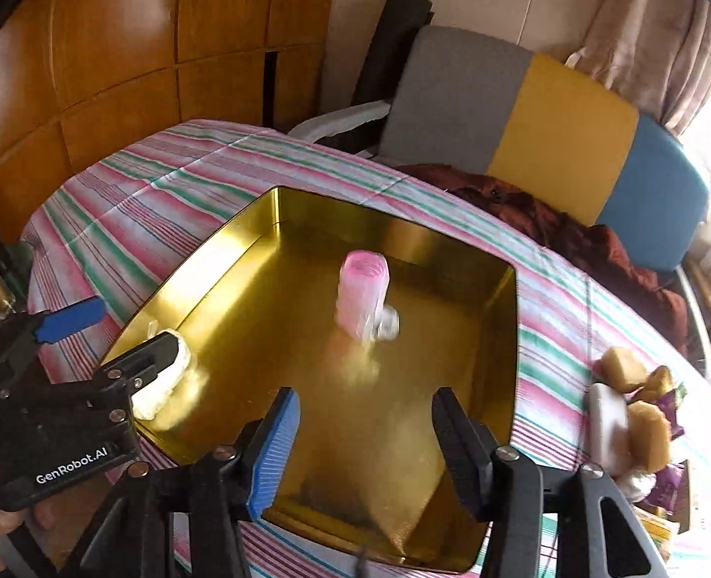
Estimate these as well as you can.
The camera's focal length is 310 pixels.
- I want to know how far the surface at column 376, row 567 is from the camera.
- 14.1 centimeters
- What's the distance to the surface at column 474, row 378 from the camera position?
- 25.3 centimeters
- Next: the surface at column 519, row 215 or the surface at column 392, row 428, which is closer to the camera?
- The surface at column 392, row 428
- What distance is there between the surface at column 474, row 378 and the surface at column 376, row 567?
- 18.1 centimeters
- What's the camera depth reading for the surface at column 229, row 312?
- 27.0 centimeters
